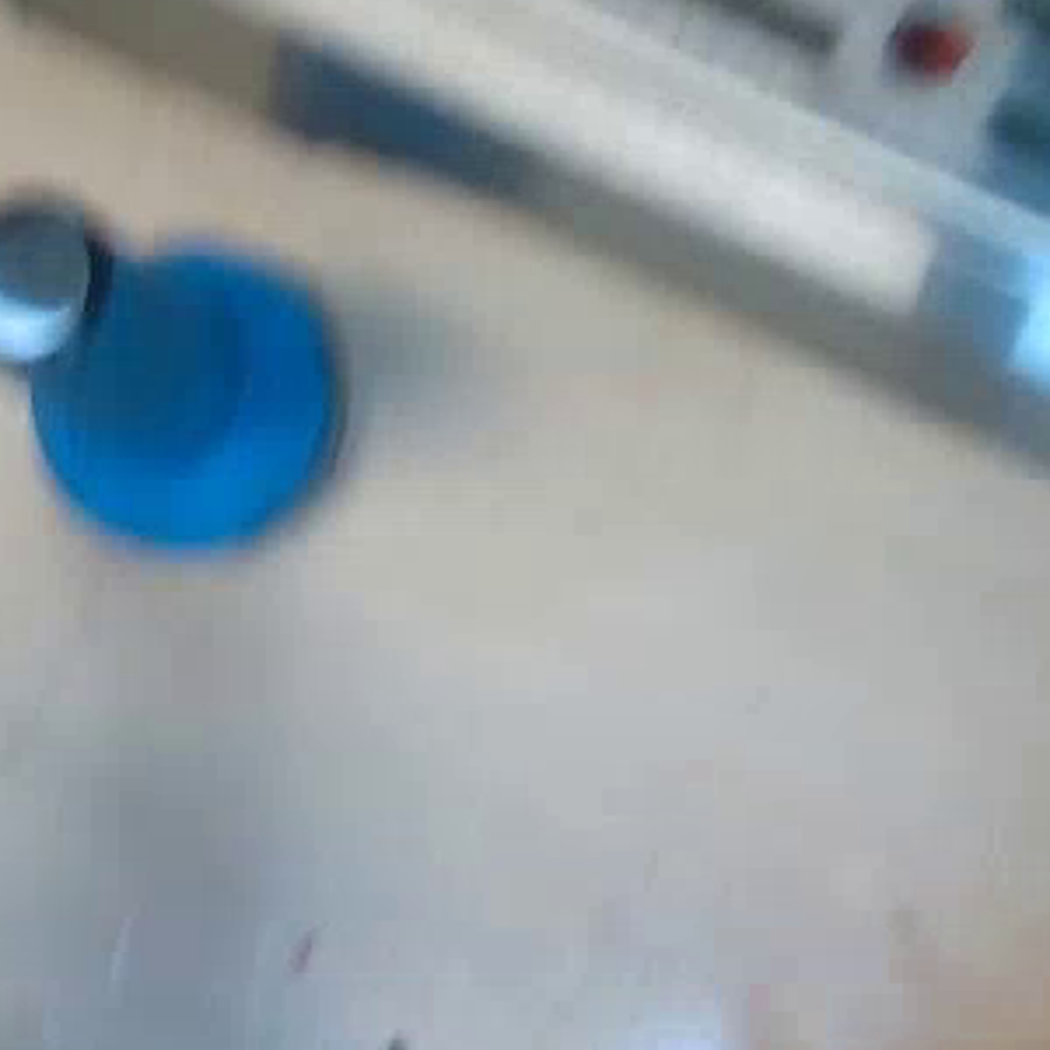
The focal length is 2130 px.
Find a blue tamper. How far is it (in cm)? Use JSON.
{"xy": [176, 390], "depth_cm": 32.7}
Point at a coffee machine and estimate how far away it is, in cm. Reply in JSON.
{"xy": [939, 138], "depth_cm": 29.5}
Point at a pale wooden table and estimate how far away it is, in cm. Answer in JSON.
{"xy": [694, 768], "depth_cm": 34.7}
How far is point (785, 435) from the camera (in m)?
0.35
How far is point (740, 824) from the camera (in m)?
0.34
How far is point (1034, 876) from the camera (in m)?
0.34
